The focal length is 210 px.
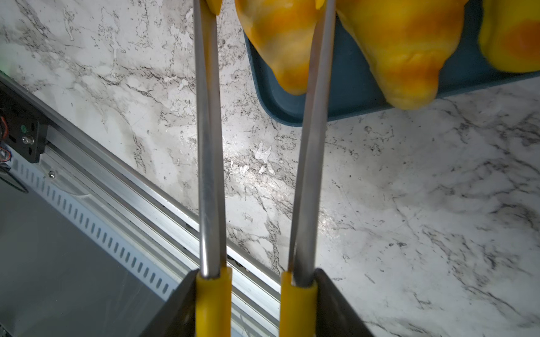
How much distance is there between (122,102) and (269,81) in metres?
0.171

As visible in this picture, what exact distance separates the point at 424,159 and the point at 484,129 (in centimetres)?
3.9

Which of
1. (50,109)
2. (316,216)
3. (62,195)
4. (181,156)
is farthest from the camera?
(62,195)

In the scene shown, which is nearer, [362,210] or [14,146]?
[362,210]

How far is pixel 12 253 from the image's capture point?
33.9 cm

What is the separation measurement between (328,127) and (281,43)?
0.243 ft

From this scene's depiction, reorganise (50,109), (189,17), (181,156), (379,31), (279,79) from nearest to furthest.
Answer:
(379,31) → (279,79) → (189,17) → (181,156) → (50,109)

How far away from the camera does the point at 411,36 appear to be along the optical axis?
117 millimetres

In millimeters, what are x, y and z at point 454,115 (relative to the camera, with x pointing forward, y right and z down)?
(158, 132, -36)

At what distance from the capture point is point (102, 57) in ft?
0.701

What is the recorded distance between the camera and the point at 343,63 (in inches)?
6.50

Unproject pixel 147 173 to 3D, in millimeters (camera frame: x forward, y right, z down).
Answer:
(233, -144, 5)

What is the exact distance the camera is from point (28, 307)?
365mm

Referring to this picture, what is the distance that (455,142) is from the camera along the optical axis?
0.161 metres

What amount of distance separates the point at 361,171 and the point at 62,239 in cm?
42.3

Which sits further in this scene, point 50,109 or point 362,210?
point 50,109

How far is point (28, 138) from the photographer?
0.249m

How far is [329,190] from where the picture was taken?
19.0cm

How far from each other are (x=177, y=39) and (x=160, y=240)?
214 mm

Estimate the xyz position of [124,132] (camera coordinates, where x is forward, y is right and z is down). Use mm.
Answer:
(228, -169, -39)

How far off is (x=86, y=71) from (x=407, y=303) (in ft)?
1.312

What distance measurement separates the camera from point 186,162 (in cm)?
21.8
